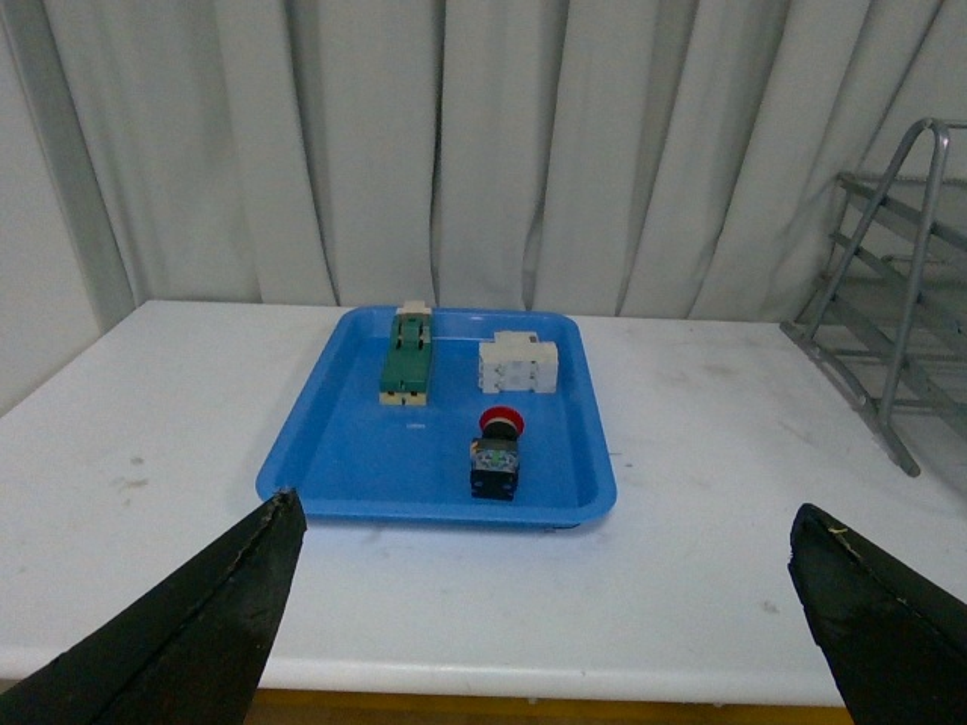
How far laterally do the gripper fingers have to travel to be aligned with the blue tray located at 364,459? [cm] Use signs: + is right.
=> -10.7
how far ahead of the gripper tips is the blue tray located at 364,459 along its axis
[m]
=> 0.322
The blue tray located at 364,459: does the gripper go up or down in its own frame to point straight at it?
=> down
